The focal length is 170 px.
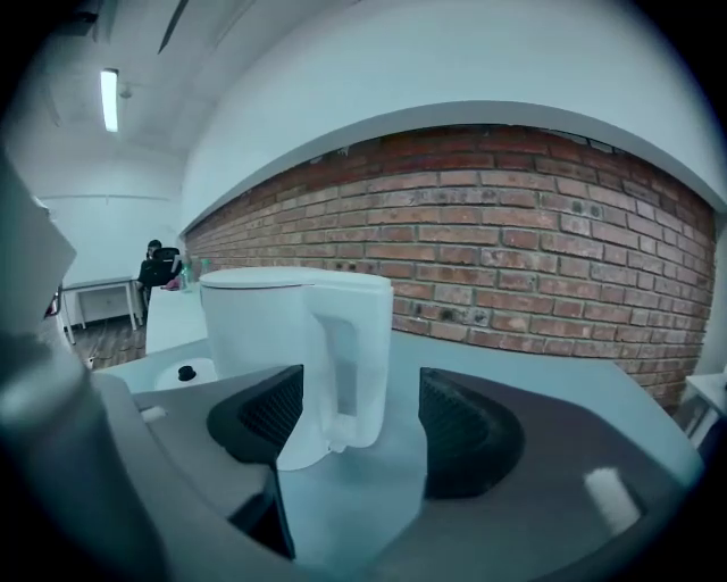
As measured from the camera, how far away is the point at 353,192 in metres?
0.591

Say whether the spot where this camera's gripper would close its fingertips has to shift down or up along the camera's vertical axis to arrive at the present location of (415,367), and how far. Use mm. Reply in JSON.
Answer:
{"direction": "down", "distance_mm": 144}

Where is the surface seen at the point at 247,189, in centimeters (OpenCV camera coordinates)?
(-69.9, -58.1, 87.8)

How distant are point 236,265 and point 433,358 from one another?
132.2 centimetres

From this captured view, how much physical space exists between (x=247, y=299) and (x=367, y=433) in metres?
0.163

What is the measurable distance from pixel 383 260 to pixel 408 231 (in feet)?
0.410

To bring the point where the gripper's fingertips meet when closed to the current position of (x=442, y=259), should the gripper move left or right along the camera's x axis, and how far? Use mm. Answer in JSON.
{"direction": "right", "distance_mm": 248}

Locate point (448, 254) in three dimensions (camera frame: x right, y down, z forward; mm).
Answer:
(255, -85, 467)

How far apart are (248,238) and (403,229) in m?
0.976

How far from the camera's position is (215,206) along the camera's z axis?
111.1cm

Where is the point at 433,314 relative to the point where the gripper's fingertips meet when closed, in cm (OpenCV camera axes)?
(23.2, 4.3, 39.8)

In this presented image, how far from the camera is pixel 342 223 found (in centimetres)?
62.9

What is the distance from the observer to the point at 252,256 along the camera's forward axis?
0.963 m

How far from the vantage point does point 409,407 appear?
0.251m

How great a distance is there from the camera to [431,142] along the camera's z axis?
438 millimetres

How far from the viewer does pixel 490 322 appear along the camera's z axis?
42.6 cm

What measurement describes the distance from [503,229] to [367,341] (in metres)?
0.506

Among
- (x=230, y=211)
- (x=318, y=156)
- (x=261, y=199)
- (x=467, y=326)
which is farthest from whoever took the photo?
(x=230, y=211)

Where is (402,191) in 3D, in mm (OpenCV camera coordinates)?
(136, -294, 508)

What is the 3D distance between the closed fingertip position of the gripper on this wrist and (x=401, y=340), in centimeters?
44.0

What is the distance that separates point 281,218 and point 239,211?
54.7 cm

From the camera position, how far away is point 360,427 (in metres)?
0.138

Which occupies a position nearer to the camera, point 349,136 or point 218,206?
point 349,136

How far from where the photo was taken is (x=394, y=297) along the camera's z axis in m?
0.559

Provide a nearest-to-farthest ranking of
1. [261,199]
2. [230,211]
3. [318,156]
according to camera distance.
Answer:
[318,156] → [261,199] → [230,211]

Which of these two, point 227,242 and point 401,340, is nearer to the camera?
point 401,340

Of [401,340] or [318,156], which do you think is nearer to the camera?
[401,340]
